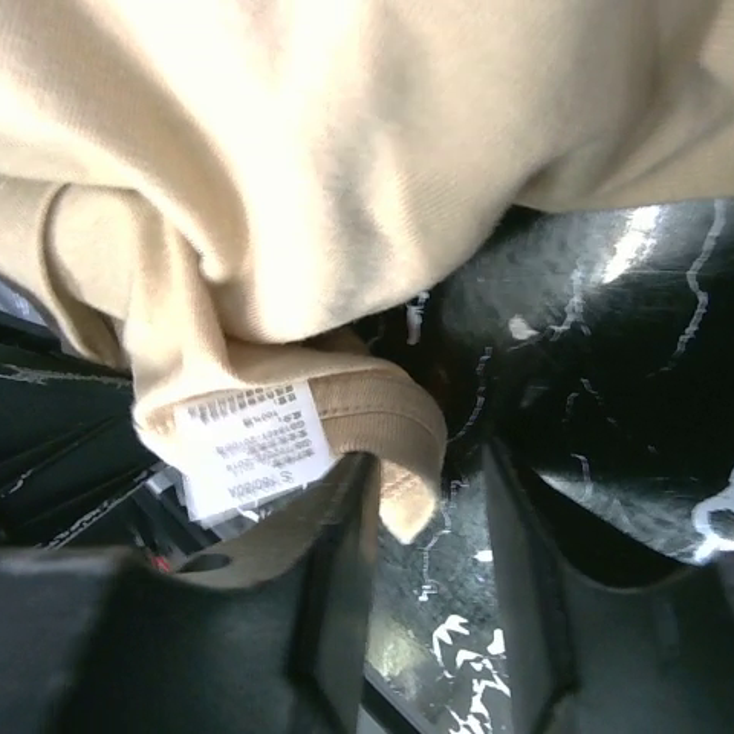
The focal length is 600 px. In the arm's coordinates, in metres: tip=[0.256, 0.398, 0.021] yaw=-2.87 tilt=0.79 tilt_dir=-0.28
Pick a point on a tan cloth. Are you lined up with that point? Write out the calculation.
Tan cloth: pixel (216, 182)
Spot straight below the gripper: (431, 451)
Error right in the image ≈ -0.026 m
Error up in the image ≈ 0.066 m
Image right, in the arm's axes = (cos(yaw), sin(yaw)) = (cos(-2.87), sin(-2.87)) = (-0.963, -0.268)
Image up, in the arm's axes = (-sin(yaw), cos(yaw)) = (0.268, -0.963)
Move = error right * image right + error up * image up = -0.026 * (-0.963, -0.268) + 0.066 * (0.268, -0.963) = (0.043, -0.057) m
Target = tip + move = (0.256, 0.398) + (0.043, -0.057) = (0.299, 0.341) m
Length of the move = sqrt(0.043^2 + (-0.057)^2) = 0.071 m
Lined up (within 0.02 m)? 0.071 >= 0.02, so no
